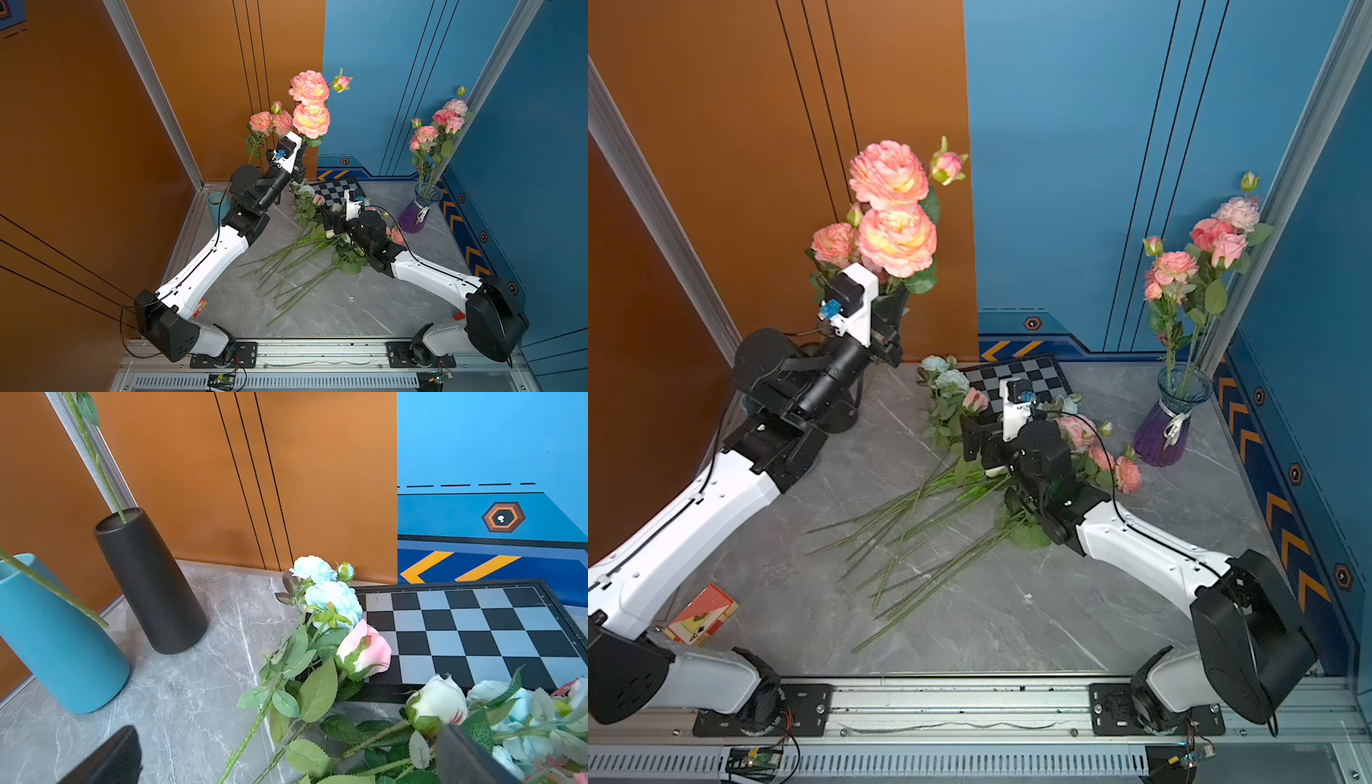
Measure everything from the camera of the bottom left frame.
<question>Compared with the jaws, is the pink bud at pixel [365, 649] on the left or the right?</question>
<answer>The pink bud at pixel [365, 649]? right.</answer>
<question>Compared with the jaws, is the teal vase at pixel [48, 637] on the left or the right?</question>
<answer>The teal vase at pixel [48, 637]? left.</answer>
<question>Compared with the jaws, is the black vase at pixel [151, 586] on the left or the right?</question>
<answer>The black vase at pixel [151, 586]? left.</answer>
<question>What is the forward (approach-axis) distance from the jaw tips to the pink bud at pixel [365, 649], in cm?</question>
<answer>About 19 cm.</answer>
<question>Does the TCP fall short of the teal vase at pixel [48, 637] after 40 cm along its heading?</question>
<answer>nope</answer>
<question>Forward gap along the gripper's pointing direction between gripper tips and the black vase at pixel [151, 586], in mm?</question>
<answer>Estimated 306 mm.</answer>
